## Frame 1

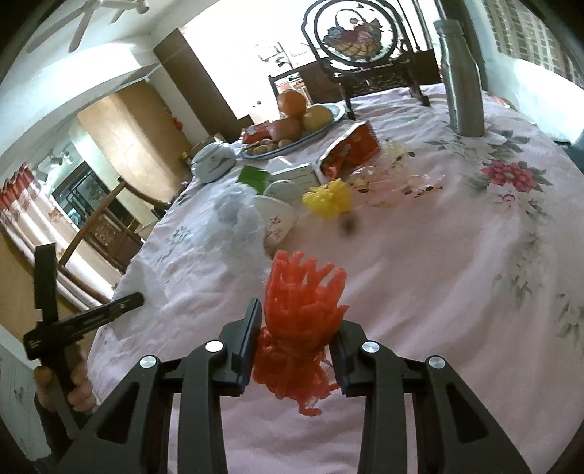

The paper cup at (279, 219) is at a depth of 24.7 centimeters.
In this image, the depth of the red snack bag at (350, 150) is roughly 29.4 centimeters.
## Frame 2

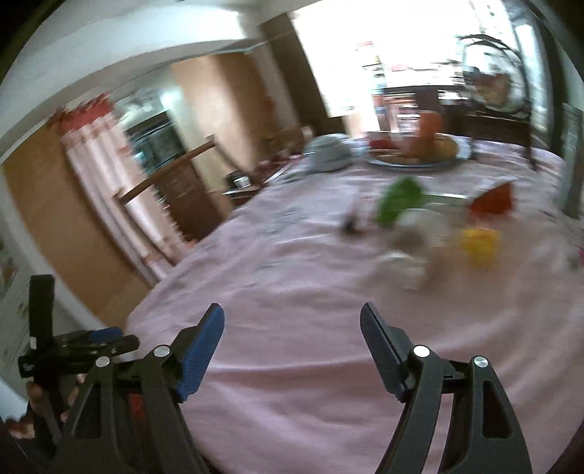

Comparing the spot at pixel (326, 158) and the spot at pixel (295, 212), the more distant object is the spot at pixel (326, 158).
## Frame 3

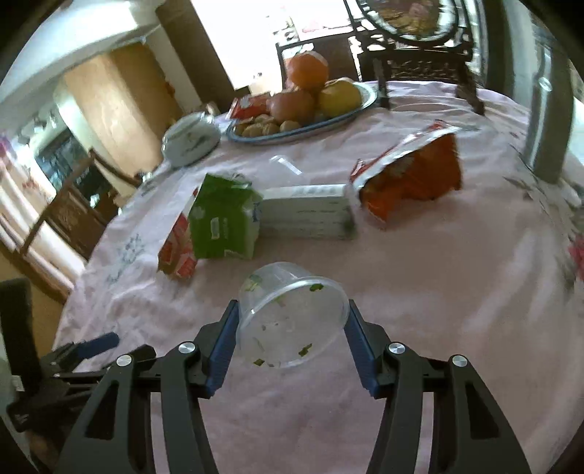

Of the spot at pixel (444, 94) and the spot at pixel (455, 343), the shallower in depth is the spot at pixel (455, 343).
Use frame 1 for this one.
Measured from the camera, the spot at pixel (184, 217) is 50.8 centimeters away.
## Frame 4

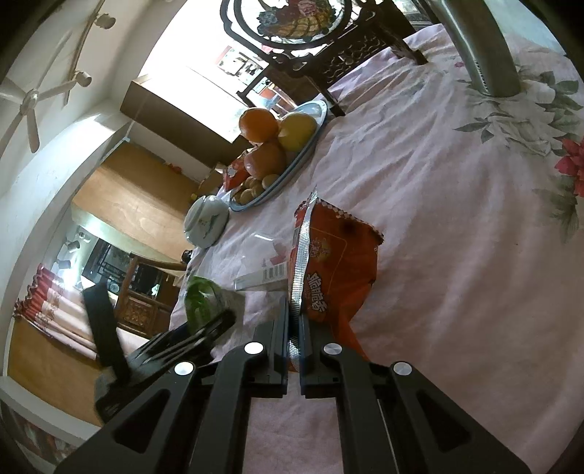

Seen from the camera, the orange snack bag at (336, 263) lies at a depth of 12.9 centimeters.
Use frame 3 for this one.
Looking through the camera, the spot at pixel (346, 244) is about 17.8 centimeters away.
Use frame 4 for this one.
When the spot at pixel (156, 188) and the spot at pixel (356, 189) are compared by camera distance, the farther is the spot at pixel (156, 188).
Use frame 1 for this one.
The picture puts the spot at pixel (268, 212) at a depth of 24.6 centimeters.
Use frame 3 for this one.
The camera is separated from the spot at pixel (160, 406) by 13.1 centimeters.
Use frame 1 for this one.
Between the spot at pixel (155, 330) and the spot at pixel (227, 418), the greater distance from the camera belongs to the spot at pixel (155, 330).
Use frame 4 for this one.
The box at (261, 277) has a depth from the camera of 20.4 centimeters.
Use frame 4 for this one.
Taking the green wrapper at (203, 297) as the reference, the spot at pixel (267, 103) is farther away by 306.3 centimeters.
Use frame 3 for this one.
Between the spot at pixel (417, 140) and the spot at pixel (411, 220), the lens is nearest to the spot at pixel (417, 140).
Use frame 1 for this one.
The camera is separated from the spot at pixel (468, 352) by 11.1 centimeters.
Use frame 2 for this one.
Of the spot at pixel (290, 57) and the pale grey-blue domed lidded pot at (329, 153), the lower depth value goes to the pale grey-blue domed lidded pot at (329, 153).
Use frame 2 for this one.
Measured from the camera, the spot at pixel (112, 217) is 120.2 centimeters away.
